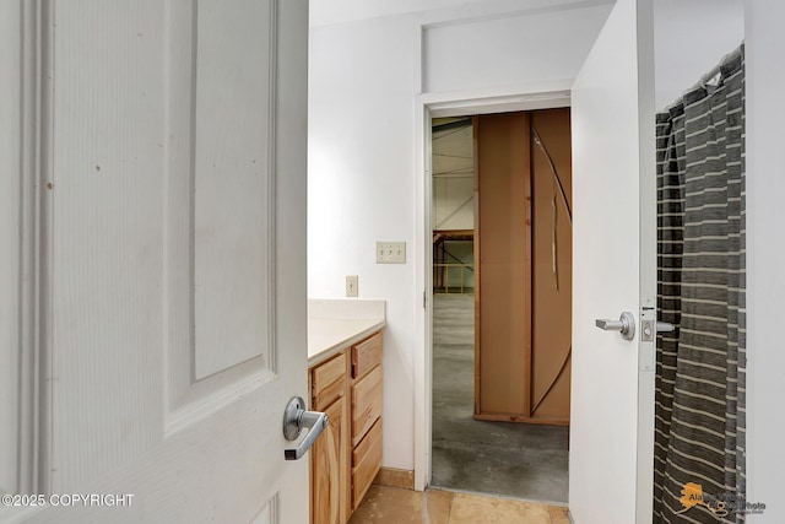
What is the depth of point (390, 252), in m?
1.942
